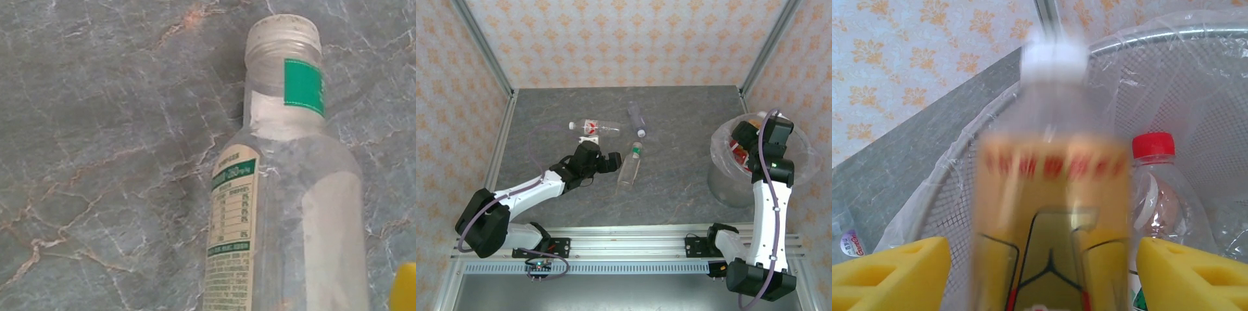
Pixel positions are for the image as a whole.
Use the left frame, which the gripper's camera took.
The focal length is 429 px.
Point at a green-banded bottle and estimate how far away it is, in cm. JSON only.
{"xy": [287, 221], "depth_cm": 17.0}
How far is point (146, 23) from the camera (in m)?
0.239
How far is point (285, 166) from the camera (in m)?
0.181
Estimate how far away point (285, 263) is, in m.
0.163
